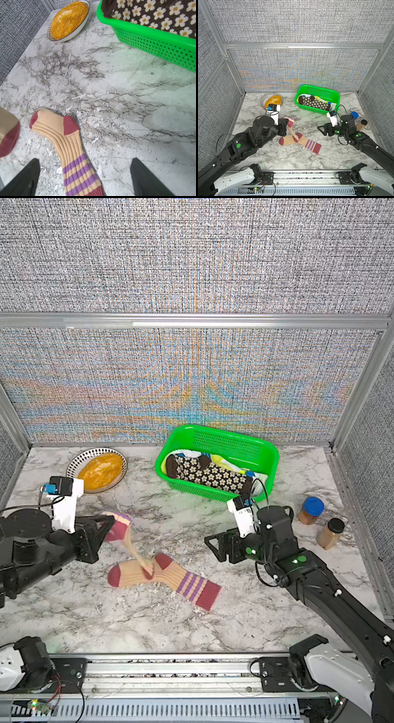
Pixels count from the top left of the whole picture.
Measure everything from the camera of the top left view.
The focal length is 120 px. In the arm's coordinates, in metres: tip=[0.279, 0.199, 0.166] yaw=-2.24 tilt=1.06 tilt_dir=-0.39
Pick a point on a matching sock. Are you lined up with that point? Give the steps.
Matching sock: at (67, 136)
Going straight down, the gripper lands at: (122, 170)
Offset right in the image ≈ -0.126 m
Offset up in the image ≈ 0.070 m
Image right, in the arm's axes = (cos(yaw), sin(yaw)) = (cos(-2.24), sin(-2.24)) = (-0.620, -0.784)
Image up, in the arm's axes = (-sin(yaw), cos(yaw)) = (0.784, -0.620)
Move = offset right · image right + offset up · image up = -0.126 · (-0.620, -0.784) + 0.070 · (0.784, -0.620) = (0.133, 0.055) m
Target = tip + move = (0.279, 0.199) + (0.133, 0.055) = (0.412, 0.254) m
Distance to move = √(0.133² + 0.055²) = 0.144 m
Lined up (within 0.02 m)? 0.144 ≥ 0.02, so no
